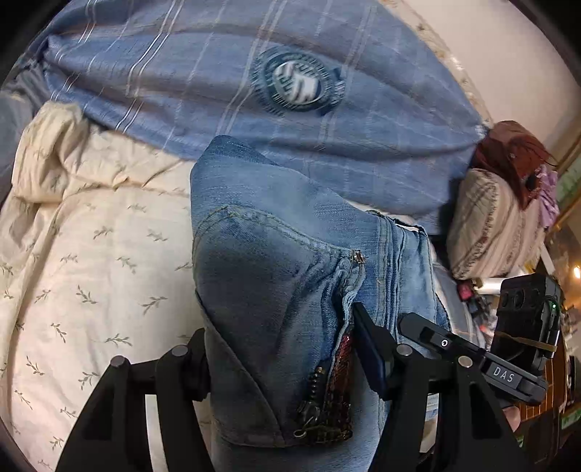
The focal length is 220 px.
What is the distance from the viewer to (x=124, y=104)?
0.197 m

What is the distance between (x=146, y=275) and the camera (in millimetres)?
186

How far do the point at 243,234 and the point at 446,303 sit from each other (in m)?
0.537

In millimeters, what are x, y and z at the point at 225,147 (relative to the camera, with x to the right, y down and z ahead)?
(-42, -67, 130)

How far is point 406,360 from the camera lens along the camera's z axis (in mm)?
67

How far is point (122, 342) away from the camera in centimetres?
14.2

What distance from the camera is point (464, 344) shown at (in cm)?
10.8

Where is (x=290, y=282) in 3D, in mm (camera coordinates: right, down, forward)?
(0, 14, 96)

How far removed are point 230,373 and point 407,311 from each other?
0.130 m

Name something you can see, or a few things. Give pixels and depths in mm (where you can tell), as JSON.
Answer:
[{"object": "striped pillow", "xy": [490, 225]}, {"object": "cream bedsheet", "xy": [91, 272]}, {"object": "zipper", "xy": [320, 392], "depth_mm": 77}]

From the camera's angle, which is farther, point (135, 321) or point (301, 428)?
point (135, 321)

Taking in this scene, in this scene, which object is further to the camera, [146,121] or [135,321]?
[146,121]

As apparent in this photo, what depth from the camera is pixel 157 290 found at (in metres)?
0.184

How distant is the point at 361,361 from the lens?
8.6cm

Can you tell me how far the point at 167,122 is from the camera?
9.90 inches

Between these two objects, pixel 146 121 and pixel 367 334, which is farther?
pixel 146 121

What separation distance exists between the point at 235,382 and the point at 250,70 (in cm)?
35.0

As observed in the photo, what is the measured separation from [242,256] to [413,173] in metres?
0.494
